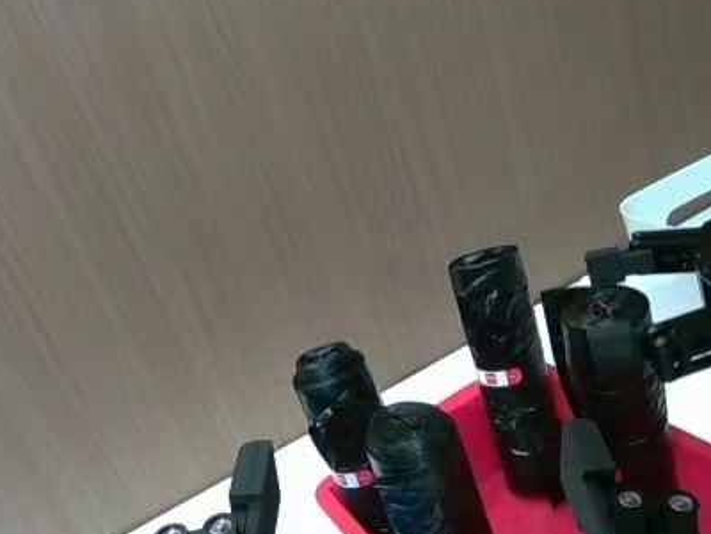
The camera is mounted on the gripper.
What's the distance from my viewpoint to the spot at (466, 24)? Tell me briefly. 596 millimeters.
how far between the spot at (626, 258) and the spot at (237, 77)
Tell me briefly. 321 millimeters
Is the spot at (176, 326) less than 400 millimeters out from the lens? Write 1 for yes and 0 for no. 0
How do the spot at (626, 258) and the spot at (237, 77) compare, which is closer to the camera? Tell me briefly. The spot at (626, 258).
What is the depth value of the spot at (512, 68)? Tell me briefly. Approximately 625 millimeters.
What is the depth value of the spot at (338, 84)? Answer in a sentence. The camera is 563 millimeters from the spot at (338, 84).
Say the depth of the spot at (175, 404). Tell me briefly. 573 millimeters, roughly.
